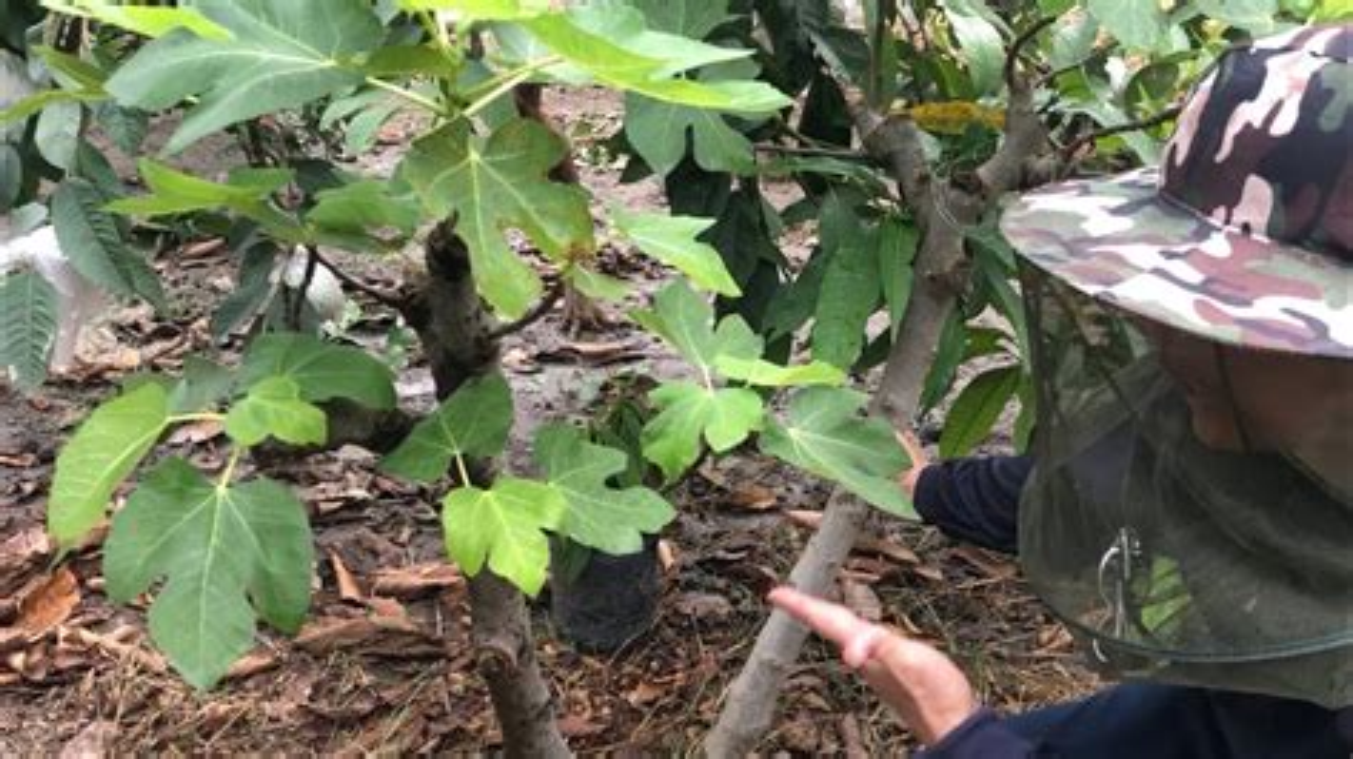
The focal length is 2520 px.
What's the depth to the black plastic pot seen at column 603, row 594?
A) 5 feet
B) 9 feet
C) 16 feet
B
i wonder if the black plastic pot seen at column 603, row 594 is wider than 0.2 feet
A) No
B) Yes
B
